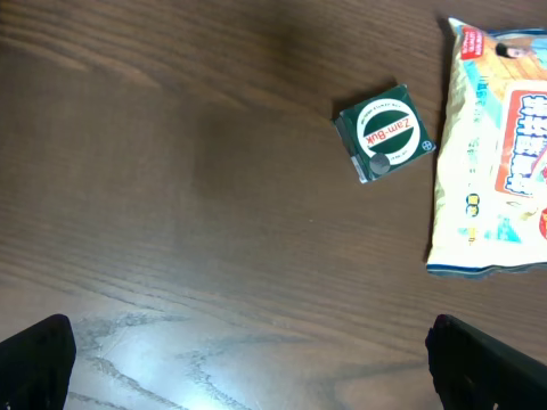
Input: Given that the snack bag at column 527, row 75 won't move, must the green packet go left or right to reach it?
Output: Right.
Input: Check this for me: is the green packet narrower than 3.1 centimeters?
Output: No.
